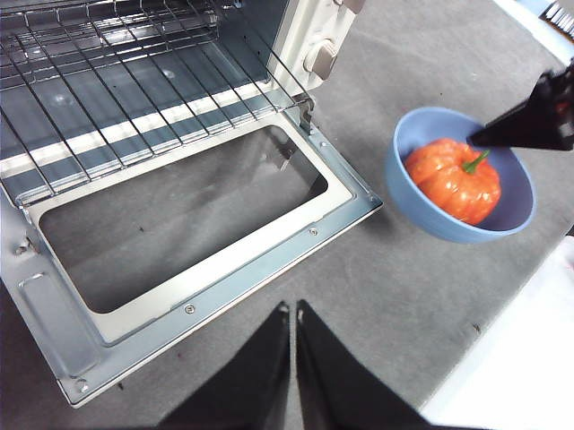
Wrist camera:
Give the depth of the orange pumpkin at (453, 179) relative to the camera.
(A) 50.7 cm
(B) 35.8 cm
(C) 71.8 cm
(B) 35.8 cm
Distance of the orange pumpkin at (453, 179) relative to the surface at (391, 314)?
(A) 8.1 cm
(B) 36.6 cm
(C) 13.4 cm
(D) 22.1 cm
(C) 13.4 cm
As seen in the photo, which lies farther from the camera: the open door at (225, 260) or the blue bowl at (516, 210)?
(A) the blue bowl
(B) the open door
(A) the blue bowl
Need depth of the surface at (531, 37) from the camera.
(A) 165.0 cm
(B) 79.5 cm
(B) 79.5 cm
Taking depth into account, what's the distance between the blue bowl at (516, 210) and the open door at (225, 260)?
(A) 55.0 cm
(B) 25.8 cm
(B) 25.8 cm
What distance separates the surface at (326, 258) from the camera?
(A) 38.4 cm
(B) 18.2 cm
(A) 38.4 cm
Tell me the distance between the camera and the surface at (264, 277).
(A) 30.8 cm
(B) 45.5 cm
(A) 30.8 cm
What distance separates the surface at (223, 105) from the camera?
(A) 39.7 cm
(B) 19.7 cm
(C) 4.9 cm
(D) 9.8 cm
(A) 39.7 cm
